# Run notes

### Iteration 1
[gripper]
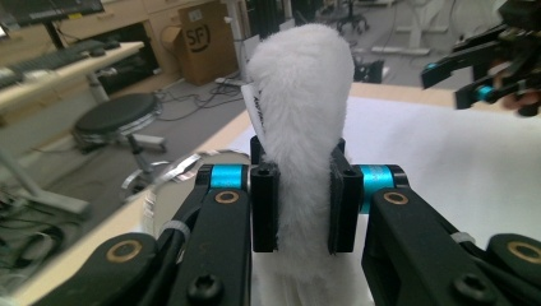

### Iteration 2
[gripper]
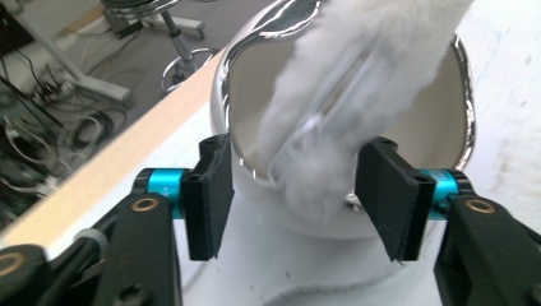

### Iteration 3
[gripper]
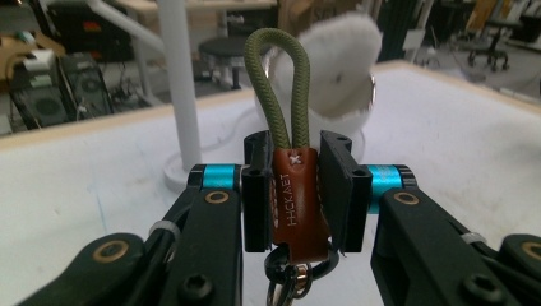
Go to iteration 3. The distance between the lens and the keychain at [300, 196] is 95 mm.
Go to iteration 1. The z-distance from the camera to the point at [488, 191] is 336 mm.
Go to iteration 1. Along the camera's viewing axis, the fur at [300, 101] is 91 mm out.
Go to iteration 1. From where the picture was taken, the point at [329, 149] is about 95 mm away.
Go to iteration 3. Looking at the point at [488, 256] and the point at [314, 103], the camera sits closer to the point at [488, 256].
